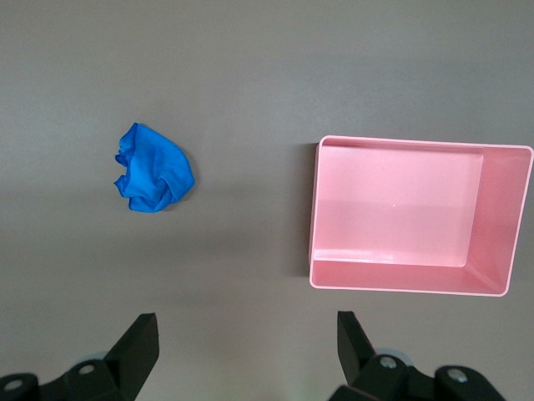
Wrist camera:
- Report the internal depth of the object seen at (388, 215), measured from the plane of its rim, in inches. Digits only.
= 4
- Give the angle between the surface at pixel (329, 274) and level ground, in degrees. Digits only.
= 86
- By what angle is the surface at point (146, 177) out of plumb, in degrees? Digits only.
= 75
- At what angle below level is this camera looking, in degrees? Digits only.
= 79
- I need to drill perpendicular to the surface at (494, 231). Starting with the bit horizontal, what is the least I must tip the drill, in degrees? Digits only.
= 5
